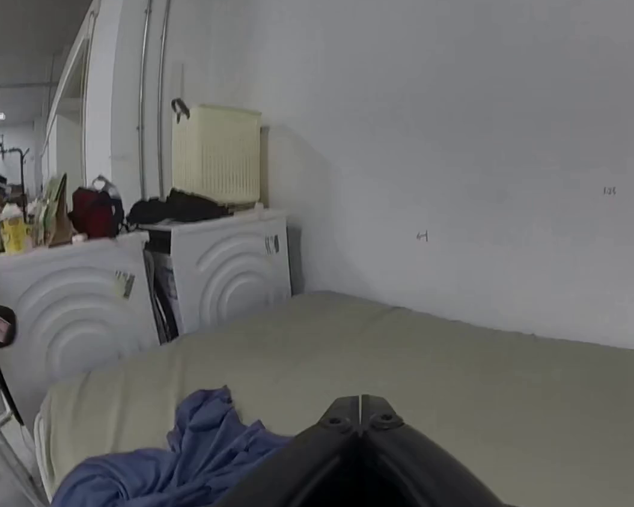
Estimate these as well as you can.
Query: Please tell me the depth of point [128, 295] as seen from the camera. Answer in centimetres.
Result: Its depth is about 99.3 centimetres.
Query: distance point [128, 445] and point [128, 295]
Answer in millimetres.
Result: Close to 562 millimetres.
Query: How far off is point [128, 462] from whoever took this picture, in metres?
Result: It's 0.472 metres away.
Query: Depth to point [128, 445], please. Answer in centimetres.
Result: Close to 53.8 centimetres.
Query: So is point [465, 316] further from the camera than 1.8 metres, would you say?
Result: no
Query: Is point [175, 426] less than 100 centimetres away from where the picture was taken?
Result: yes
